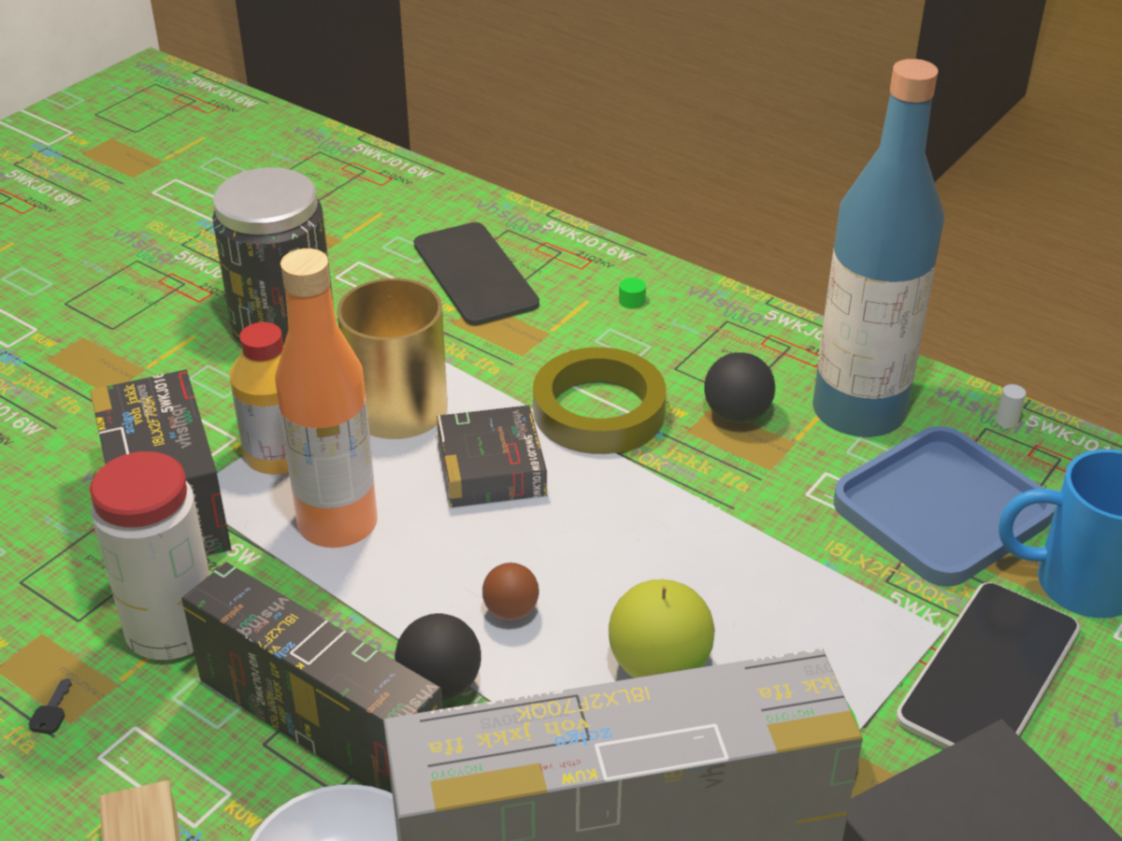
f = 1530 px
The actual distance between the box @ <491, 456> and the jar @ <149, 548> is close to 28.5 centimetres.
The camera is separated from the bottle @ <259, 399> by 113.0 centimetres.
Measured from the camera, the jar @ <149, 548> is 96.5 centimetres away.
